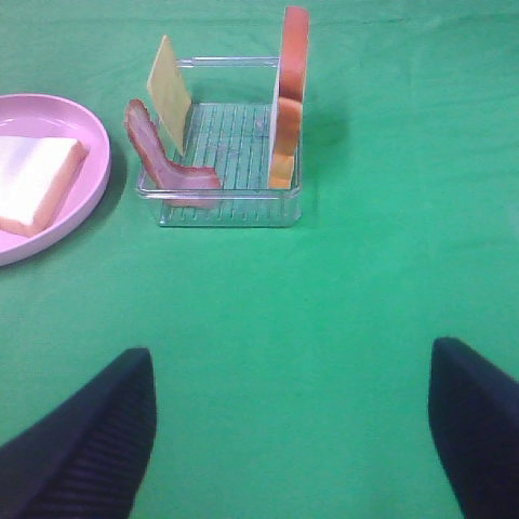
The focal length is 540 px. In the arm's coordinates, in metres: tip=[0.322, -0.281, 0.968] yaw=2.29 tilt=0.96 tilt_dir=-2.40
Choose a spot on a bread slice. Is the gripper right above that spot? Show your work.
Bread slice: at (2, 183)
Spot straight below the gripper: below the picture
Gap right in the picture ~ -0.244 m
Gap up in the picture ~ 0.265 m
Picture right, in the arm's axes = (cos(yaw), sin(yaw)) = (cos(2.29), sin(2.29)) = (-0.659, 0.752)
Picture up, in the arm's axes = (-sin(yaw), cos(yaw)) = (-0.752, -0.659)
Move = gap right * picture right + gap up * picture up = -0.244 * (-0.659, 0.752) + 0.265 * (-0.752, -0.659) = (-0.038, -0.358) m
Goal = tip + move = (0.322, -0.281) + (-0.038, -0.358) = (0.284, -0.639) m
Distance to move = sqrt((-0.038)**2 + (-0.358)**2) = 0.360 m
Lined up (within 0.02 m)? 0.360 >= 0.02, so no
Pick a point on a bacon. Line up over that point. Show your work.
Bacon: at (169, 175)
Spot straight below the gripper: below the picture
Gap right in the picture ~ -0.101 m
Gap up in the picture ~ 0.270 m
Picture right, in the arm's axes = (cos(yaw), sin(yaw)) = (cos(2.29), sin(2.29)) = (-0.659, 0.752)
Picture up, in the arm's axes = (-sin(yaw), cos(yaw)) = (-0.752, -0.659)
Move = gap right * picture right + gap up * picture up = -0.101 * (-0.659, 0.752) + 0.270 * (-0.752, -0.659) = (-0.136, -0.254) m
Goal = tip + move = (0.322, -0.281) + (-0.136, -0.254) = (0.186, -0.535) m
Distance to move = sqrt((-0.136)**2 + (-0.254)**2) = 0.288 m
Lined up already (within 0.02 m)? 0.288 >= 0.02, so no
